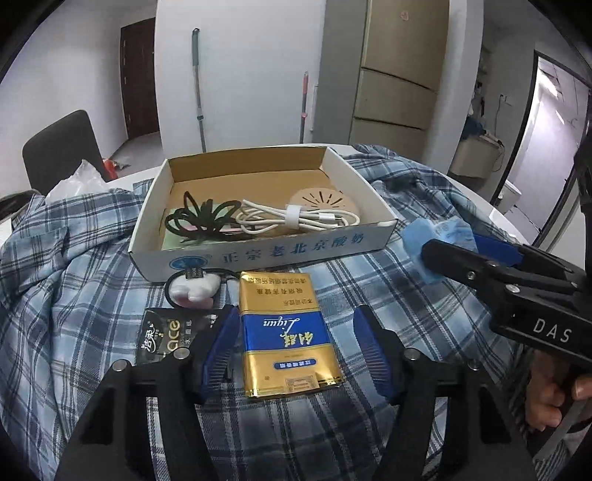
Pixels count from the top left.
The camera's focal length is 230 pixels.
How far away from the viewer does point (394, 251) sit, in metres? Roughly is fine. 0.23m.
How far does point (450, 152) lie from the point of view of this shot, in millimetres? 1265mm.
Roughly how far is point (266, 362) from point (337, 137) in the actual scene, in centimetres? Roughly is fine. 119cm.
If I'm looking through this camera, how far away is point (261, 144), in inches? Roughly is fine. 51in.
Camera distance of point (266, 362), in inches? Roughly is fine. 4in.
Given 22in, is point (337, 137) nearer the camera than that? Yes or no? No.
